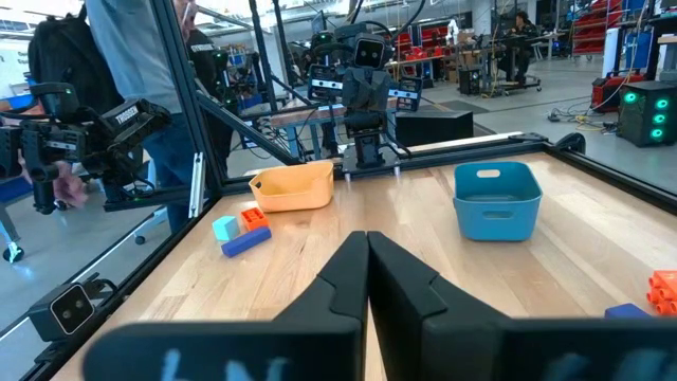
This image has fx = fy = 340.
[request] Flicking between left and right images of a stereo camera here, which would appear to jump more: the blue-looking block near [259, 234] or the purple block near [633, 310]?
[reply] The purple block
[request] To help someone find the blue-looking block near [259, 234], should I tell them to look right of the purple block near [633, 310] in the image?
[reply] No
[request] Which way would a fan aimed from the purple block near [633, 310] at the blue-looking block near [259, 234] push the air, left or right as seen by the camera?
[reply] Left
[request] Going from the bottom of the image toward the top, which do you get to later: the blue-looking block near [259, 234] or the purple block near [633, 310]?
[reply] The blue-looking block
